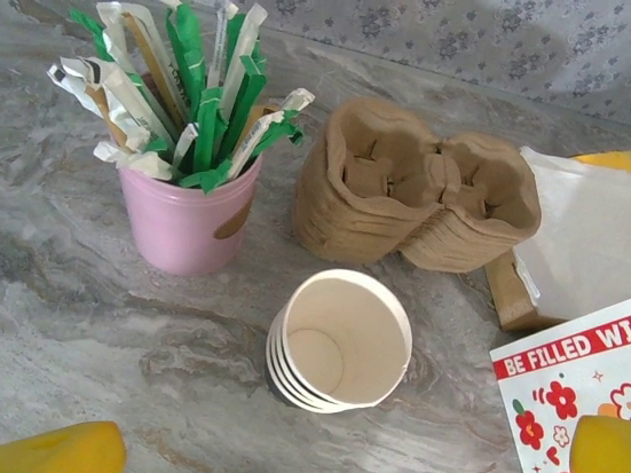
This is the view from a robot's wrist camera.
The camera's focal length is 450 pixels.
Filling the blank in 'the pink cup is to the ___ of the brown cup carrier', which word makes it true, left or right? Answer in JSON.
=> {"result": "left"}
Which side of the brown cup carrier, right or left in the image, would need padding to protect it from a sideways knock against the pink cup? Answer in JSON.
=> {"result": "left"}
